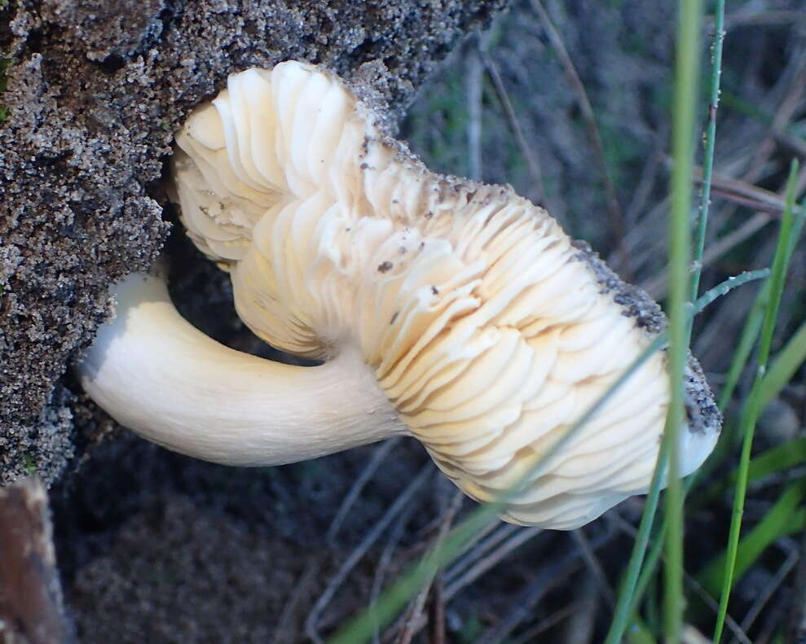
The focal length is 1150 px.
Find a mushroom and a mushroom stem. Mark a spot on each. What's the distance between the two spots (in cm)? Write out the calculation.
Mushroom: pixel (389, 315), depth ≈ 12.2 cm
Mushroom stem: pixel (225, 390), depth ≈ 13.7 cm
Gap across the image ≈ 2.2 cm
Depth gap = 13.7 - 12.2 = 1.5 cm
Straight-line distance = √(gap across the image² + depth gap²) = √(2.2² + 1.5²) = 2.7 cm
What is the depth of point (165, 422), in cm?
13.9
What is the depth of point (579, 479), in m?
0.12
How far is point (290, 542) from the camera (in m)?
0.18
